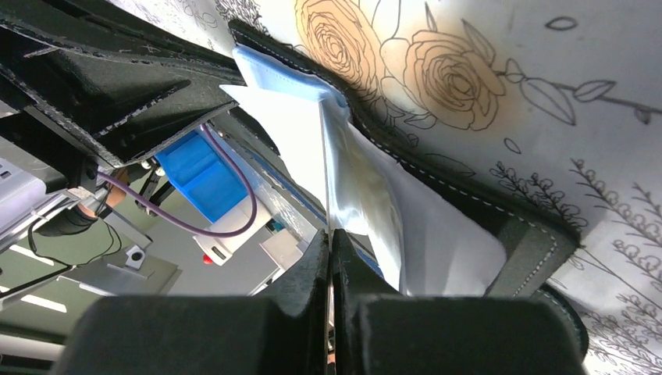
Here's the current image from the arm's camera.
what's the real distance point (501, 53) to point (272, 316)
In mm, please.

62 mm

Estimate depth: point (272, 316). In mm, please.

34 mm

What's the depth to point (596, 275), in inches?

3.3 in

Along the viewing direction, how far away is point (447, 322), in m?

0.032 m

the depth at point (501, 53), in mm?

63 mm

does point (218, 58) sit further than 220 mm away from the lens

no

